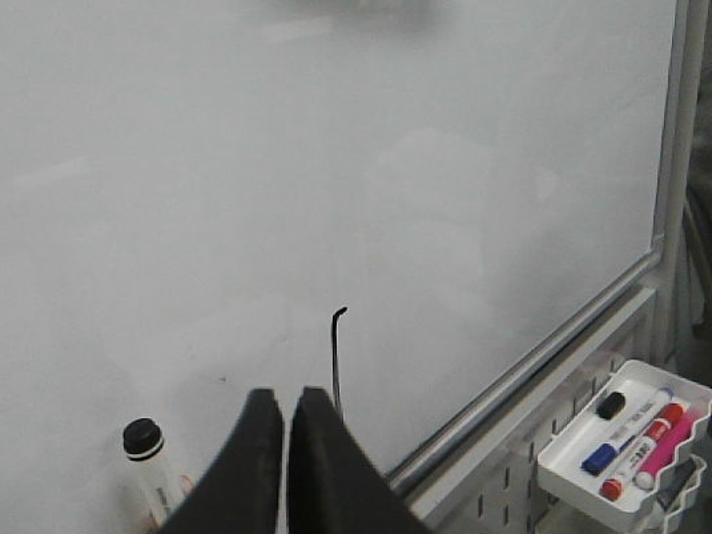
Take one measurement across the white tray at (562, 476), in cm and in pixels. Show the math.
True size ~ 9.1 cm
Edges: (583, 409), (672, 469)
Apparent size = sqrt((672 - 583)**2 + (469 - 409)**2) = 107 px
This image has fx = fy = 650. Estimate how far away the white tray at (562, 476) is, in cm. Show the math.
Depth = focal length * true size / apparent size = 650 * 9.1 / 107 = 55.3 cm
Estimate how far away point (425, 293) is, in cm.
36.8
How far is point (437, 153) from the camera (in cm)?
35.3
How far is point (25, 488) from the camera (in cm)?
23.0
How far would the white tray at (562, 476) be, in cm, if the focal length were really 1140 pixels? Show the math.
Depth = focal length * true size / apparent size = 1140 * 9.1 / 107 = 97.0 cm
